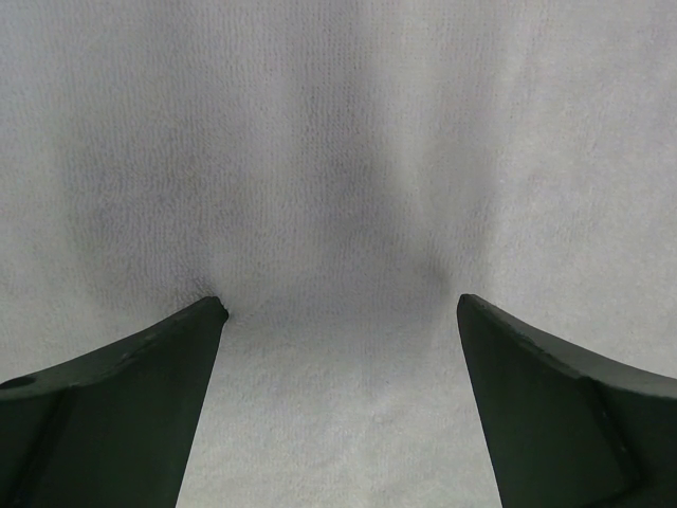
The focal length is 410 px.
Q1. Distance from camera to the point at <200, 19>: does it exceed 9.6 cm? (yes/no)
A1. yes

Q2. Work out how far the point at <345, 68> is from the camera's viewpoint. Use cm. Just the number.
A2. 13.8

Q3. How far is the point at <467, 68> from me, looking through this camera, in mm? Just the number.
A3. 142

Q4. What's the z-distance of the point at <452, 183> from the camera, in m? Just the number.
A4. 0.151

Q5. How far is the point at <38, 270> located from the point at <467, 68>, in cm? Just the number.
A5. 16.5

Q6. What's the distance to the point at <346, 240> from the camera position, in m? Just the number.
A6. 0.151

